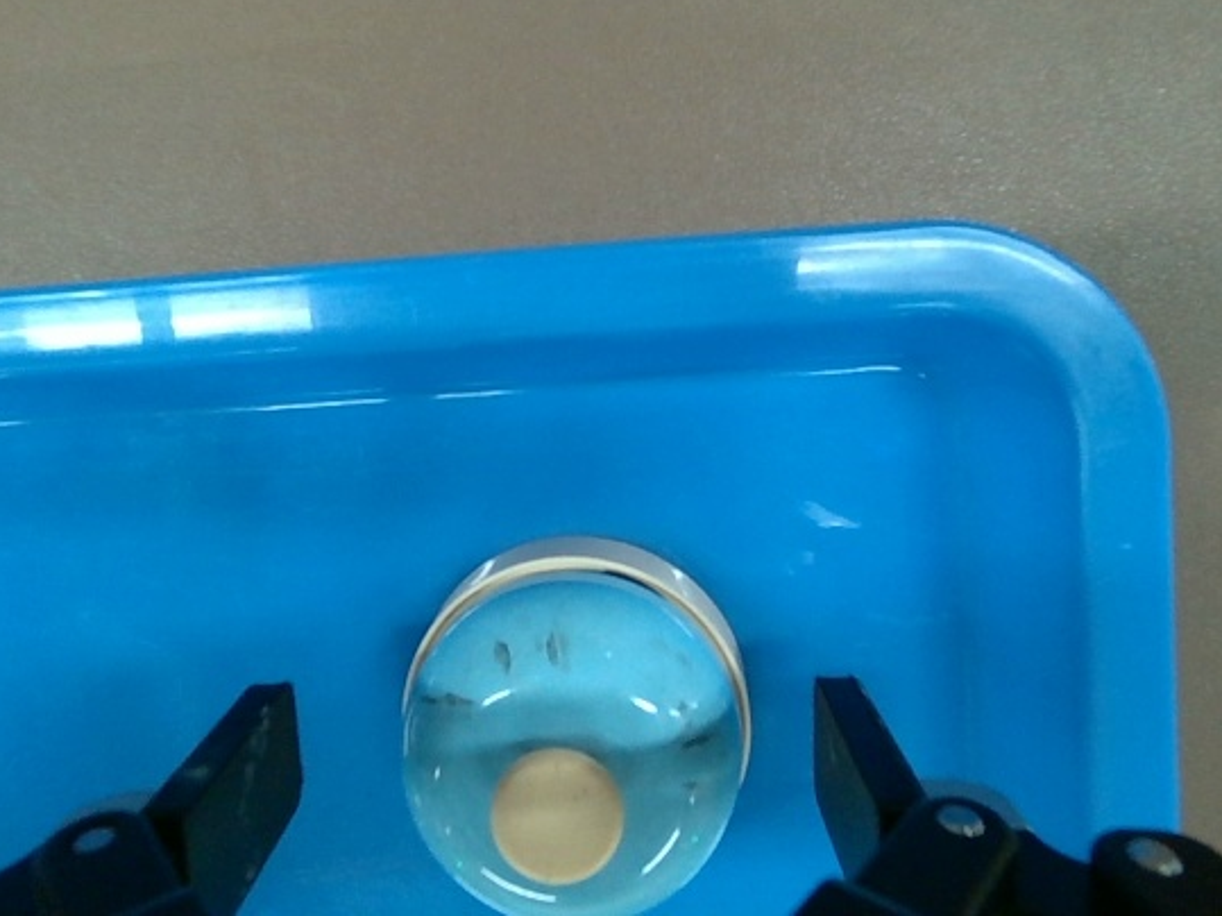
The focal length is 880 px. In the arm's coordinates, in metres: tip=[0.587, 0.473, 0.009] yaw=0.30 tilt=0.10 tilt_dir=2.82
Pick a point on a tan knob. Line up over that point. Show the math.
Tan knob: pixel (558, 819)
Spot straight below the gripper: (555, 694)
Error right in the image ≈ 0.005 m
Error up in the image ≈ -0.004 m
Image right, in the arm's axes = (cos(yaw), sin(yaw)) = (cos(0.30), sin(0.30)) = (0.955, 0.296)
Image up, in the arm's axes = (-sin(yaw), cos(yaw)) = (-0.296, 0.955)
Move = error right * image right + error up * image up = 0.005 * (0.955, 0.296) + (-0.004) * (-0.296, 0.955) = (0.006, -0.002) m
New position = tip + move = (0.587, 0.473) + (0.006, -0.002) = (0.593, 0.471) m
Length of the move = sqrt(0.006^2 + (-0.002)^2) = 0.006 m
Already lined up (within 0.02 m)? 0.006 < 0.02, so yes
